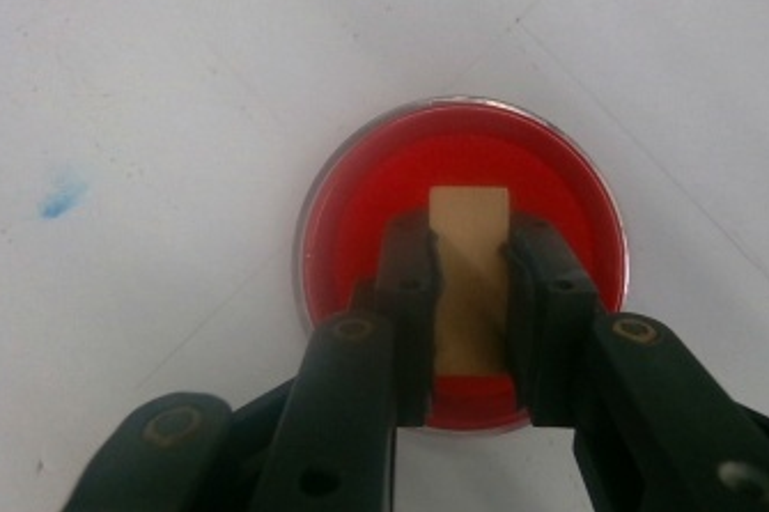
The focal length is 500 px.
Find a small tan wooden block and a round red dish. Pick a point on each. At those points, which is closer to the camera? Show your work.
Small tan wooden block: at (467, 210), depth ≈ 9.4 cm
Round red dish: at (460, 141), depth ≈ 12.1 cm
Comparison: 9.4 < 12.1
Closer to the camera: small tan wooden block
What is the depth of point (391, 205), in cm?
11.9
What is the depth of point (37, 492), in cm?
11.8
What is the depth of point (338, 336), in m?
0.071
